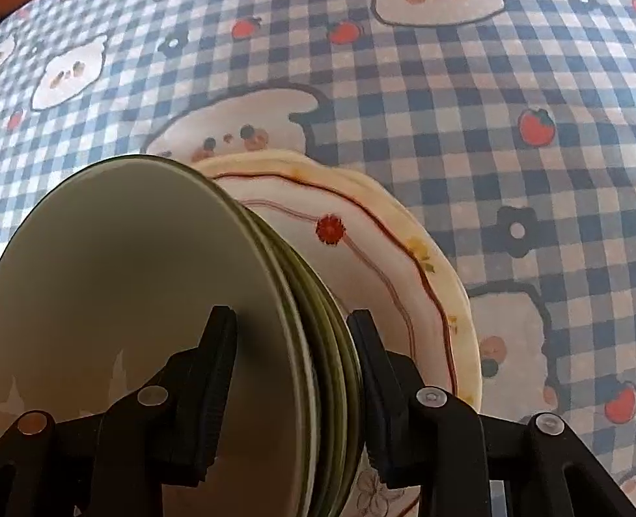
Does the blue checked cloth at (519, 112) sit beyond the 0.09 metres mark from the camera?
yes
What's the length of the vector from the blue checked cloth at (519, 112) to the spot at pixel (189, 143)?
0.208 metres
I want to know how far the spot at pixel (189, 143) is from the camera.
0.244 metres
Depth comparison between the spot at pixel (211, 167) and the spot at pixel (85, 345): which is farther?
the spot at pixel (211, 167)
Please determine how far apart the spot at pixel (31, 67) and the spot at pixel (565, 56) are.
0.508 metres
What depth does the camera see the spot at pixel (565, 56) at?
0.206 metres
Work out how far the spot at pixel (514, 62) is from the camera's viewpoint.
0.212 metres
